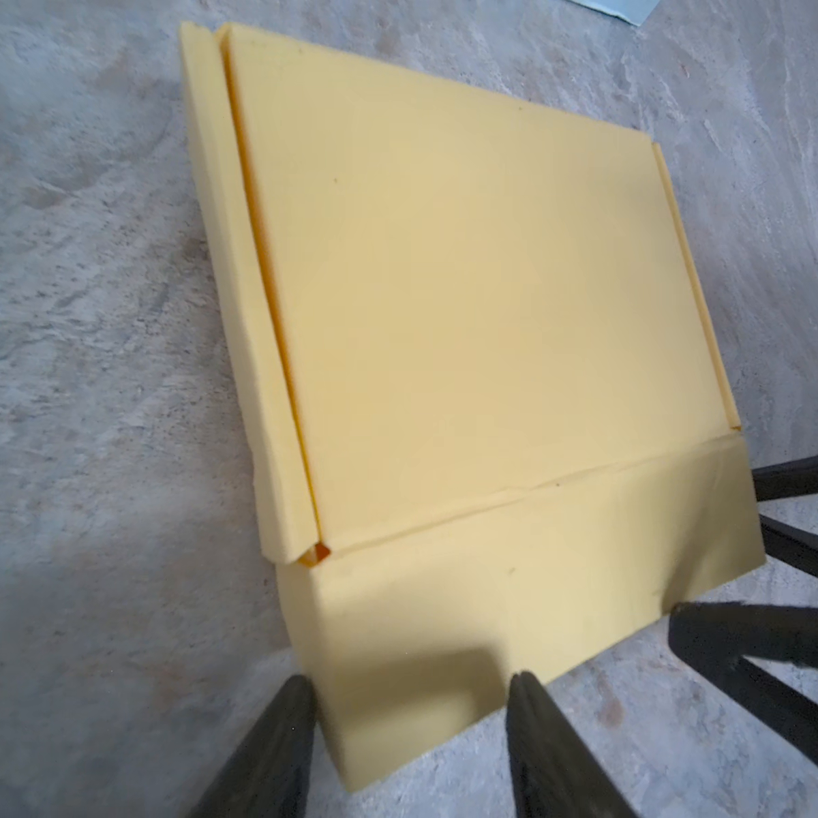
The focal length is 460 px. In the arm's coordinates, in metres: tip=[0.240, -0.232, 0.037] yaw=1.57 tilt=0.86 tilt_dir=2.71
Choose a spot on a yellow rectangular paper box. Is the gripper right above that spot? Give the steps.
Yellow rectangular paper box: pixel (494, 430)
Spot straight below the gripper: (406, 700)
Gap right in the image ≈ 0.016 m
Gap up in the image ≈ 0.052 m
Image right, in the arm's axes = (cos(yaw), sin(yaw)) = (cos(1.57), sin(1.57)) = (0.001, 1.000)
Image up, in the arm's axes = (-sin(yaw), cos(yaw)) = (-1.000, 0.001)
Move = gap right × image right + gap up × image up = 0.016 × (0.001, 1.000) + 0.052 × (-1.000, 0.001) = (-0.052, 0.016) m
Target = tip + move = (0.240, -0.232) + (-0.052, 0.016) = (0.188, -0.216) m
Distance to move = √((-0.052)² + 0.016²) = 0.054 m
Lined up (within 0.02 m)? 0.054 ≥ 0.02, so no
